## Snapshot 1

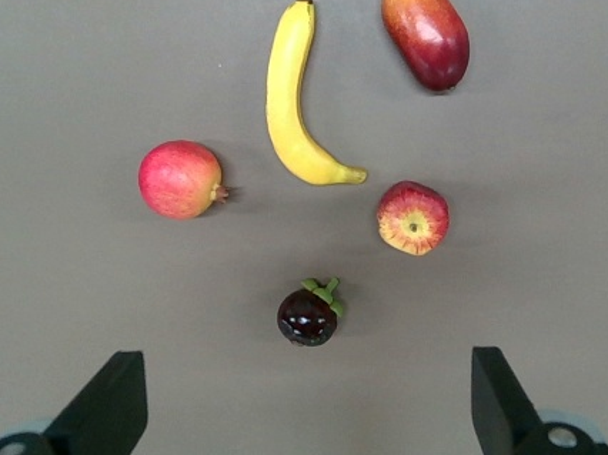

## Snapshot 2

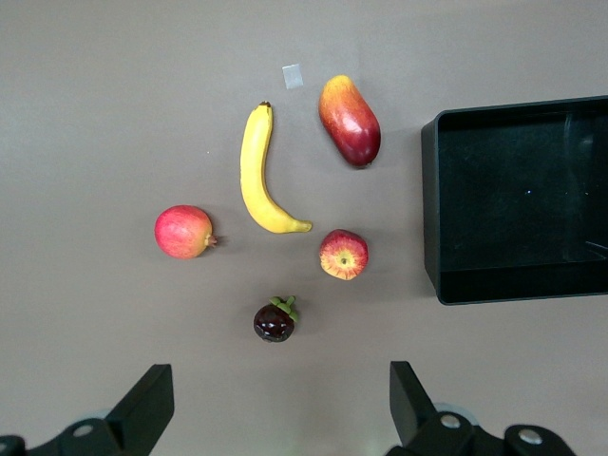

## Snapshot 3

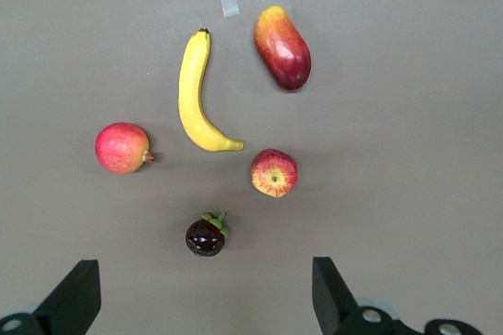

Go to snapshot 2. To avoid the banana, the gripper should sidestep right.
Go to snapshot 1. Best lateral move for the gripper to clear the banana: right.
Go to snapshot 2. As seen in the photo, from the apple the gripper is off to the left.
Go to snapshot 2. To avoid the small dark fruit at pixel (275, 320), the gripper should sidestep right.
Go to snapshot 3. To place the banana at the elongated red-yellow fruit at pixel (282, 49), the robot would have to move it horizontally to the right in the image.
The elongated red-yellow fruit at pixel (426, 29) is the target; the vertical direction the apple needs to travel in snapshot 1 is up.
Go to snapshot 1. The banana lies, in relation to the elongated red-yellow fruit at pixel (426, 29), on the left side of it in the image.
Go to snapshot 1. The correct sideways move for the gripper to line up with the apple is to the right.
